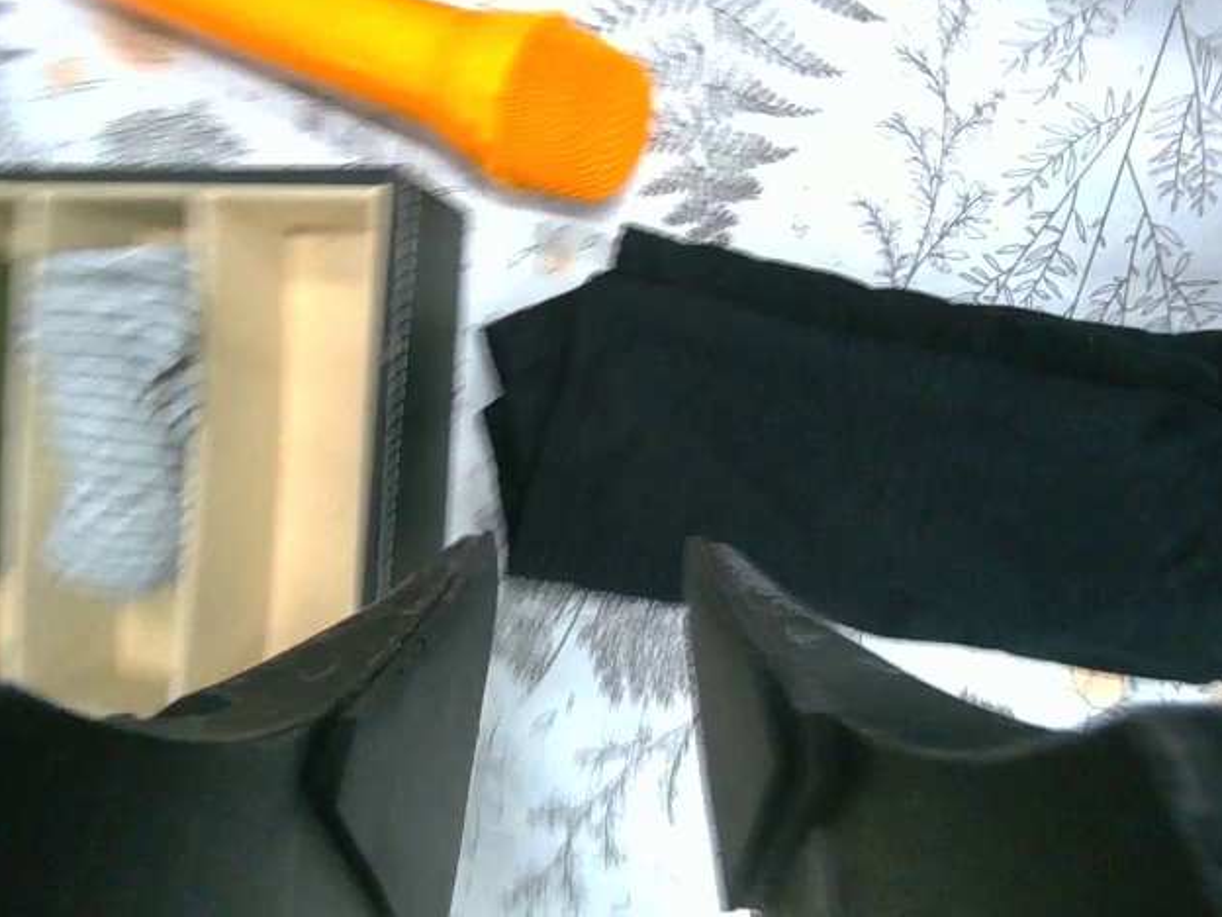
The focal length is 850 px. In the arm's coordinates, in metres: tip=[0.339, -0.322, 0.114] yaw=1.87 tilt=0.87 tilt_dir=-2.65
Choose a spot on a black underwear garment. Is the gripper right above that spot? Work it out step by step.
Black underwear garment: pixel (1033, 484)
Spot straight below the gripper: (664, 512)
Offset right in the image ~ 0.099 m
Offset up in the image ~ 0.009 m
Image right, in the arm's axes = (cos(yaw), sin(yaw)) = (cos(1.87), sin(1.87)) = (-0.295, 0.956)
Image up, in the arm's axes = (-sin(yaw), cos(yaw)) = (-0.956, -0.295)
Move = offset right * image right + offset up * image up = 0.099 * (-0.295, 0.956) + 0.009 * (-0.956, -0.295) = (-0.038, 0.092) m
New position = tip + move = (0.339, -0.322) + (-0.038, 0.092) = (0.301, -0.230) m
Length of the move = sqrt((-0.038)**2 + 0.092**2) = 0.100 m
Lined up (within 0.02 m)? 0.100 >= 0.02, so no
